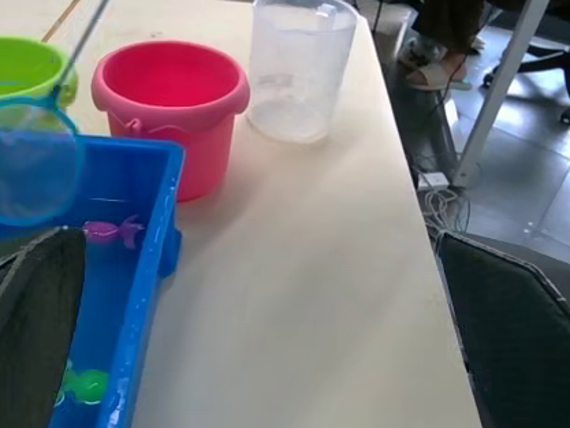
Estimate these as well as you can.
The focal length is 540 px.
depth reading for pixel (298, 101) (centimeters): 46.8
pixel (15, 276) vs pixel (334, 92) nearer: pixel (15, 276)
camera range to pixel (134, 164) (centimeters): 33.0
